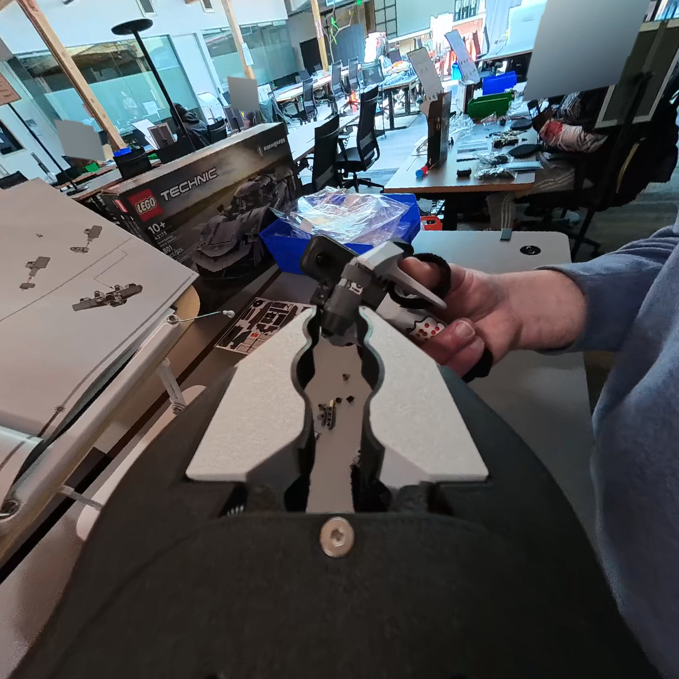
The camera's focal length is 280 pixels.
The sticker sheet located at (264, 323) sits 0.569 meters from the camera.
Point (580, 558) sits 0.050 meters from the camera.
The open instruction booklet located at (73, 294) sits 0.284 meters from the camera.
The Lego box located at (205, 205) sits 0.547 meters from the camera.
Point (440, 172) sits 1.676 meters from the camera.
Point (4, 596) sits 0.319 meters from the camera.
